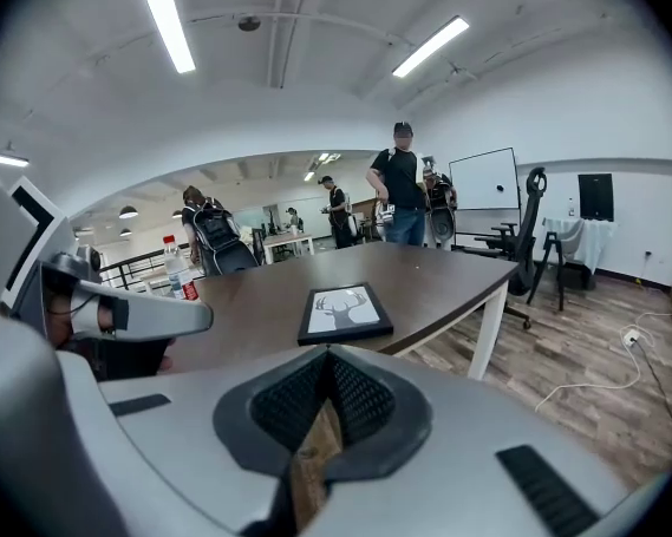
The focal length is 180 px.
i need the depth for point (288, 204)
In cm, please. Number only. 510.1
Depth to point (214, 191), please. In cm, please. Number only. 411.4
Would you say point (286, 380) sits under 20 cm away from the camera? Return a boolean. true
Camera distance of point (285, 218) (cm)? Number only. 519.4
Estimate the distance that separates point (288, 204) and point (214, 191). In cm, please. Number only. 218.8
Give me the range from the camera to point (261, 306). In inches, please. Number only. 16.8
